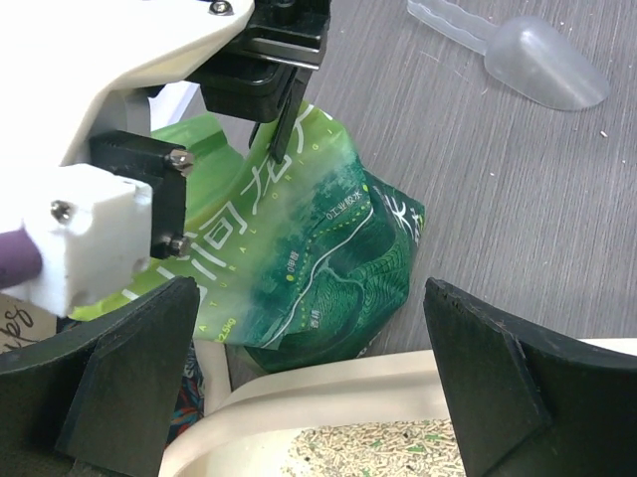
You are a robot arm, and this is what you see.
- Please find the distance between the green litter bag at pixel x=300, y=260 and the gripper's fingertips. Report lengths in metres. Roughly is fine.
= 0.11
